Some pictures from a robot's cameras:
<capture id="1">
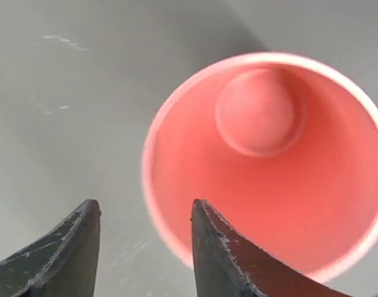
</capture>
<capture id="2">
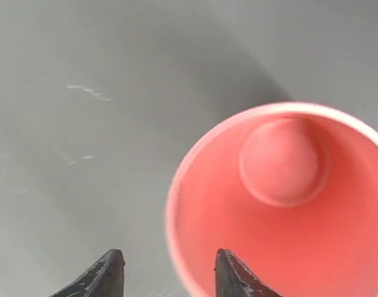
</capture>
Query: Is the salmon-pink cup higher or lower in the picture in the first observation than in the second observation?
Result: higher
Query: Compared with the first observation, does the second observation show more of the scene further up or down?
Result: up
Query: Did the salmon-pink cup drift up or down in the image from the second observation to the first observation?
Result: up
